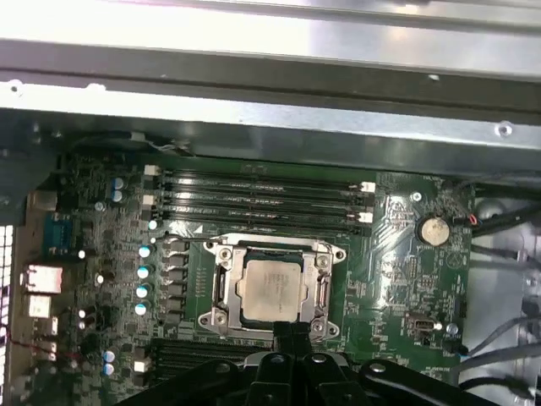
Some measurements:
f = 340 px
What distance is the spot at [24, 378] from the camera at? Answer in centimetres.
21.8 centimetres from the camera.
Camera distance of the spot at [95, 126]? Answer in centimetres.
The spot at [95, 126] sits about 17.4 centimetres away.
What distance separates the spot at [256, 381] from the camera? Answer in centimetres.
9.7 centimetres from the camera.
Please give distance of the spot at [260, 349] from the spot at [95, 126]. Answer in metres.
About 0.181 metres.
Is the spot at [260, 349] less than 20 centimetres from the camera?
No
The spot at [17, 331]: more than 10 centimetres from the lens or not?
Yes
